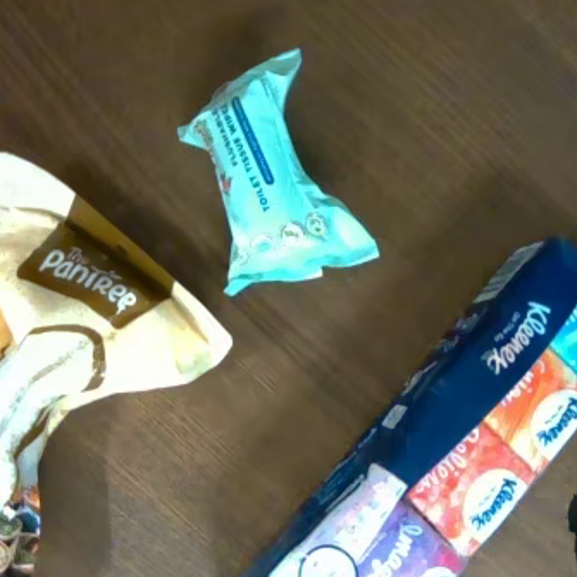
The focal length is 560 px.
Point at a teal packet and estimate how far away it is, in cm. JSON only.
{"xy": [297, 231], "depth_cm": 28.4}
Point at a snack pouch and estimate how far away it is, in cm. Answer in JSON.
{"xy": [102, 331], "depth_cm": 27.1}
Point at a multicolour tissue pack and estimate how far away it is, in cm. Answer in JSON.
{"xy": [428, 484], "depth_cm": 26.8}
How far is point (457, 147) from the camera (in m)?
0.353
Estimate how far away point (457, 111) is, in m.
0.356
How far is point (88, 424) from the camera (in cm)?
30.5
